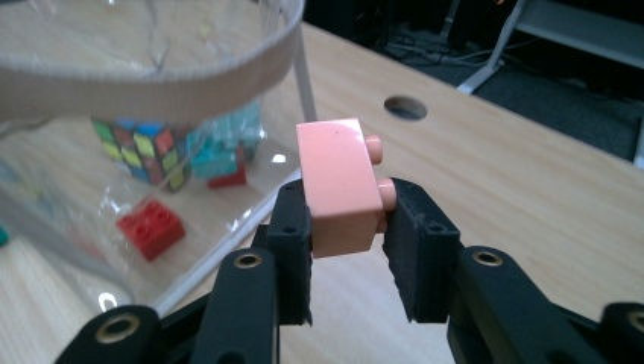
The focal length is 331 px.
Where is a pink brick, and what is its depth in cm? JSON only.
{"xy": [339, 185], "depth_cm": 9.0}
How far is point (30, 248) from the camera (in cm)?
22.7
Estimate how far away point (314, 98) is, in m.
0.37
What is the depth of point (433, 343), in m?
0.20
